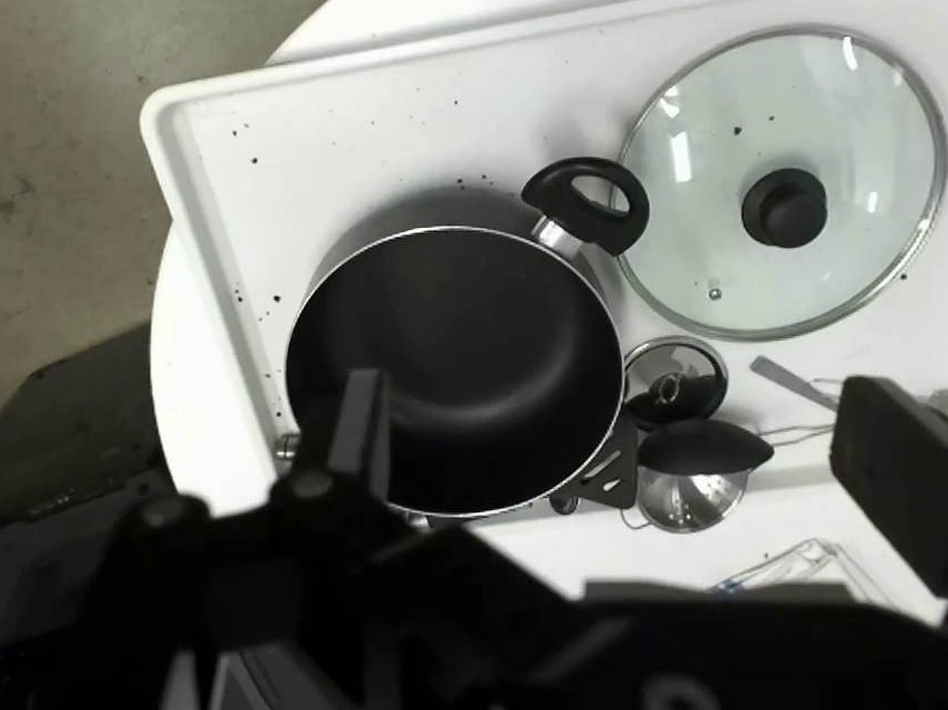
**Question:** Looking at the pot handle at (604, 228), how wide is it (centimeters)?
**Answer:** 5.5 cm

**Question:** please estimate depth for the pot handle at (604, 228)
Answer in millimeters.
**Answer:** Roughly 538 mm from the viewpoint.

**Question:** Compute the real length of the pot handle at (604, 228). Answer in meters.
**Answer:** 0.079 m, roughly.

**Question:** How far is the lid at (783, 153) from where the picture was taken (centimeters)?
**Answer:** Looks like 61.9 cm.

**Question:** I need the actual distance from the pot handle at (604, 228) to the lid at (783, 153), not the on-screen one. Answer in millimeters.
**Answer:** About 182 mm.

